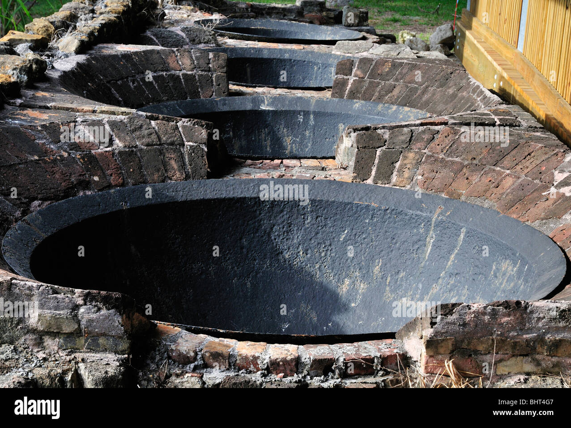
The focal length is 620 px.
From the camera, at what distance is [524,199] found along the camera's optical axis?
3.39 meters

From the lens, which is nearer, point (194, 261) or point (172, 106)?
point (194, 261)

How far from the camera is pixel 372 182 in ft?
12.7

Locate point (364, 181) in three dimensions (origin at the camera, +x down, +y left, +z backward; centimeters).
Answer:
(-21, -50, -393)

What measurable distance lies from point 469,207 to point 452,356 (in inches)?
44.1

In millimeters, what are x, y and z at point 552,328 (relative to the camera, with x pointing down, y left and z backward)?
(371, -863, -1998)

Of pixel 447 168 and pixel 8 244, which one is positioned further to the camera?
pixel 447 168

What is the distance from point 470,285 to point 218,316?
1.26 metres

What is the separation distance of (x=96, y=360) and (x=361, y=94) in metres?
4.46

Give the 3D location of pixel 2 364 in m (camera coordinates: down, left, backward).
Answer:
(0.48, 0.89, -1.95)

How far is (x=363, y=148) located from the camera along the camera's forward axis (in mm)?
3904

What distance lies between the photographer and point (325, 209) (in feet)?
9.99

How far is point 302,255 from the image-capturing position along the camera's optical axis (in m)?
3.17

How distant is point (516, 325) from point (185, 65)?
4.54 meters

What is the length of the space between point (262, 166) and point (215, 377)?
255 cm

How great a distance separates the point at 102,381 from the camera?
1910 mm

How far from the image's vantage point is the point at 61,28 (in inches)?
250

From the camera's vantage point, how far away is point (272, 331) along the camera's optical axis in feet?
10.5

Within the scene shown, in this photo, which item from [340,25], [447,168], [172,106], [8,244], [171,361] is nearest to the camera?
[171,361]

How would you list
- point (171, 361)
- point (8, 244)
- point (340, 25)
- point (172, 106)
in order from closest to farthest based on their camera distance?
point (171, 361) < point (8, 244) < point (172, 106) < point (340, 25)

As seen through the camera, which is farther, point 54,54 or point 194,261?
point 54,54

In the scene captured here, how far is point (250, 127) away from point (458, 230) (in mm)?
2521

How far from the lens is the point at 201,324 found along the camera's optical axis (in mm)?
3140
